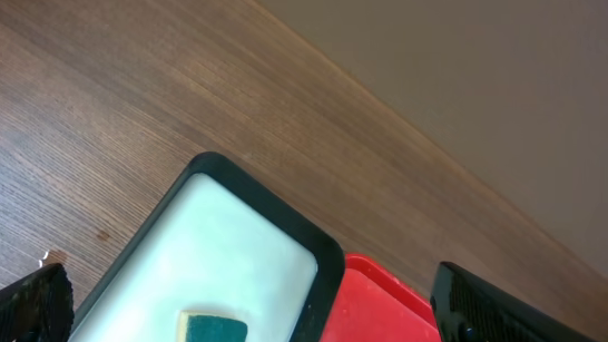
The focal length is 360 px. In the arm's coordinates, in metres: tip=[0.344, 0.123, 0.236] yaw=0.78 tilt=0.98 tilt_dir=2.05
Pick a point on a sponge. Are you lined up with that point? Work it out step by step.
Sponge: pixel (211, 333)
Spot straight below the gripper: (131, 315)
Gap right in the image ≈ 0.060 m
Gap up in the image ≈ -0.012 m
Image right, in the arm's axes = (cos(yaw), sin(yaw)) = (cos(0.78), sin(0.78)) = (0.711, 0.703)
Image up, in the arm's axes = (-sin(yaw), cos(yaw)) = (-0.703, 0.711)
Move = gap right · image right + gap up · image up = 0.060 · (0.711, 0.703) + (-0.012) · (-0.703, 0.711) = (0.051, 0.034) m
New position = tip + move = (0.344, 0.123) + (0.051, 0.034) = (0.395, 0.157) m
Distance to move = √(0.051² + 0.034²) = 0.061 m
Lined up (within 0.02 m)? 0.061 ≥ 0.02, so no
